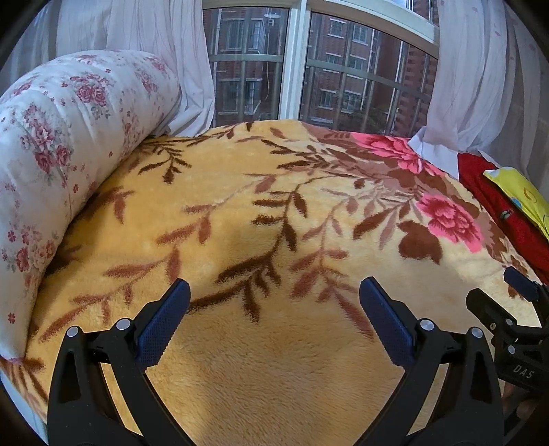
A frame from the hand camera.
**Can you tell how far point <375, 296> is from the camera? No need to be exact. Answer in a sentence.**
The camera is 90 millimetres from point <375, 296>.

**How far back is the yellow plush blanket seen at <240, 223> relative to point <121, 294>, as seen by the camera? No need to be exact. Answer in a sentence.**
That's about 101 millimetres.

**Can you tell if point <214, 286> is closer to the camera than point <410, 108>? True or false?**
true

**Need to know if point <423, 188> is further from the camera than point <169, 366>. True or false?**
true

